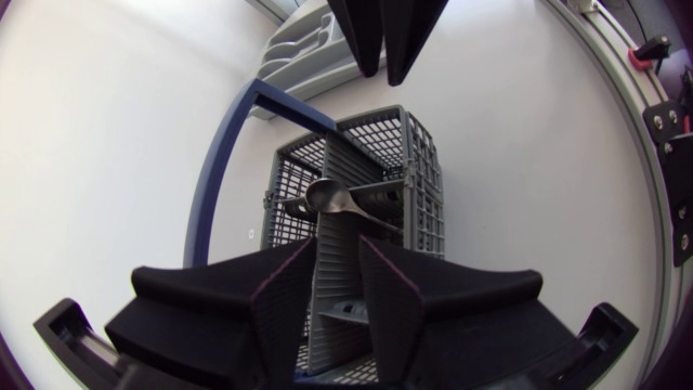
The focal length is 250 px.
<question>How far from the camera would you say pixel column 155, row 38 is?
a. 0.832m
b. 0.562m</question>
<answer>b</answer>
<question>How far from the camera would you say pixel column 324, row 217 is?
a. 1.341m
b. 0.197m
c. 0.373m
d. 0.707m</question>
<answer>b</answer>
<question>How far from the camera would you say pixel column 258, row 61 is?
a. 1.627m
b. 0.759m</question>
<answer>b</answer>
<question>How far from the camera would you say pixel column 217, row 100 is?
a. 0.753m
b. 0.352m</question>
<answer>a</answer>
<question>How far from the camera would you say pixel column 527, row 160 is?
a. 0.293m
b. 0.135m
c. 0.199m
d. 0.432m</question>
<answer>c</answer>
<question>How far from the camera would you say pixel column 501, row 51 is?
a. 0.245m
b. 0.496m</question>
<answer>a</answer>
